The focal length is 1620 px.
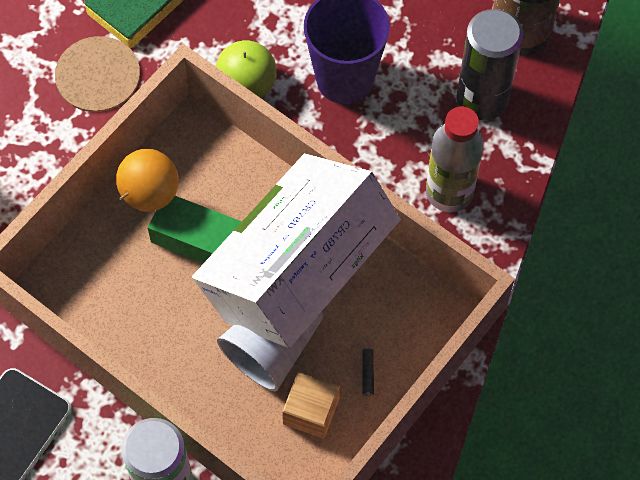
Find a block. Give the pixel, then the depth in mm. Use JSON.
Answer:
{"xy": [311, 405], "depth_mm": 1466}

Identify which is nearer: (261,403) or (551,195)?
(261,403)

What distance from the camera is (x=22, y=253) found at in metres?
1.539

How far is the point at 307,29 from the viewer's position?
1.563 meters

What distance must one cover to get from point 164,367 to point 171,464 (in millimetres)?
187

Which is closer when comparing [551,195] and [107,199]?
[107,199]

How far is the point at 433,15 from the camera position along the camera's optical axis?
168.3cm

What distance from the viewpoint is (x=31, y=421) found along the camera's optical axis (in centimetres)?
149.7

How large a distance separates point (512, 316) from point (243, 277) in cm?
112.5

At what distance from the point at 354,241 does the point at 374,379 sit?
146 millimetres

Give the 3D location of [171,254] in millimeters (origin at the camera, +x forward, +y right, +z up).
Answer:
(1570, -144, -14)

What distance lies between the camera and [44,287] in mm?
1556

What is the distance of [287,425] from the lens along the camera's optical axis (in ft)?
4.916

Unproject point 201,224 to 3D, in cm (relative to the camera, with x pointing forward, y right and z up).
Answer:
(154.4, -11.3, 1.5)

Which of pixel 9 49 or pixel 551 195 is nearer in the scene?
pixel 9 49

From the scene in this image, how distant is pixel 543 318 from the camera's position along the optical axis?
248.7cm

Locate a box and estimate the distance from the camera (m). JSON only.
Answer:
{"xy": [297, 248], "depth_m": 1.421}

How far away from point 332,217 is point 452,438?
0.796ft

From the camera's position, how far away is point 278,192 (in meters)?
1.495
